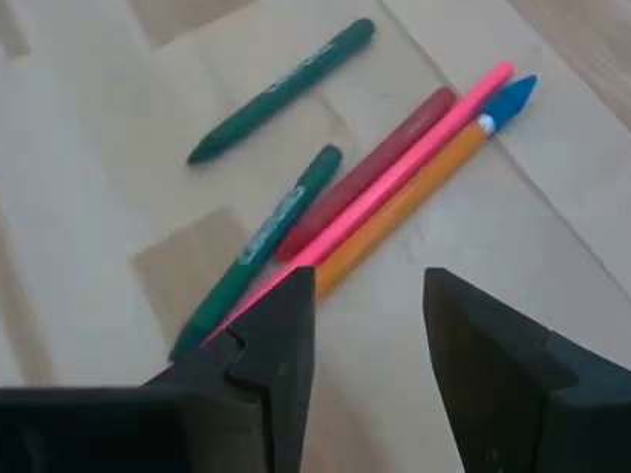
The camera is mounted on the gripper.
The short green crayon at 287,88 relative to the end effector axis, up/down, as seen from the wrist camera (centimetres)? 3.0 cm up
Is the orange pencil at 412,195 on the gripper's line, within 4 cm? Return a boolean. True
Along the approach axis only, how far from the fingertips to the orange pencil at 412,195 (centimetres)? Approx. 6.2 cm
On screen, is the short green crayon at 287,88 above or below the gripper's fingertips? Above
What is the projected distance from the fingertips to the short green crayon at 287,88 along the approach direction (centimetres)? Approx. 9.3 cm
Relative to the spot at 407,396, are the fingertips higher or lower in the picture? Higher
